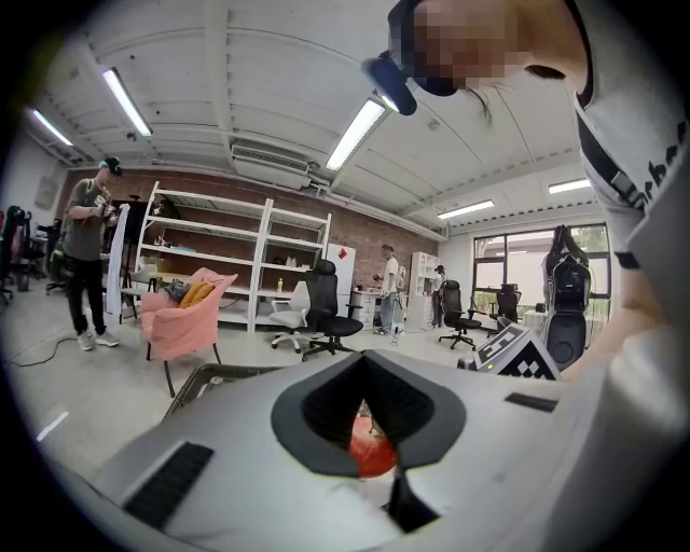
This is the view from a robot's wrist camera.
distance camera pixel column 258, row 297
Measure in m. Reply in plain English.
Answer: Relative to the camera, pixel column 258, row 297 sits at a depth of 2.21 m.
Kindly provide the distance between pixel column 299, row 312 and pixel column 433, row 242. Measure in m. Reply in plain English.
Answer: Pixel column 433, row 242 lies at a distance from pixel column 299, row 312 of about 4.07 m.
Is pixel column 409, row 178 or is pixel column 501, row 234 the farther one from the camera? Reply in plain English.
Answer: Between pixel column 501, row 234 and pixel column 409, row 178, the one that lies farther from the camera is pixel column 501, row 234.
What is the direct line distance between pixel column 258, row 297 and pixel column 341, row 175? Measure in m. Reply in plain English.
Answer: Between pixel column 258, row 297 and pixel column 341, row 175, the distance is 2.27 m.
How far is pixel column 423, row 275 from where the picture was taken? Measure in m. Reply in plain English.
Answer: The camera is separated from pixel column 423, row 275 by 3.69 m.
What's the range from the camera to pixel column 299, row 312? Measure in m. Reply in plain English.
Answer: The depth at pixel column 299, row 312 is 1.98 m.
